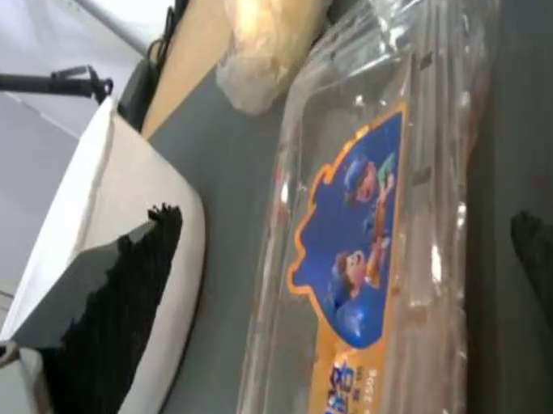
At what distance from the camera does point 452,344 appear? Approx. 4.5 inches.
What is the depth value of point 161,67? Approx. 29.0 inches.
Which is farther from the spot the photo was taken from, point 68,213 or point 165,136? Point 165,136.
Need depth of point 8,101 from the camera. Approx. 44.4 inches.
How far is it from point 452,344 over to point 8,101? Approx. 50.9 inches.
Tell me the distance from the camera to point 251,240. Approx. 11.0 inches.
what is distance of point 168,361 to the camera Approx. 10.5 inches.
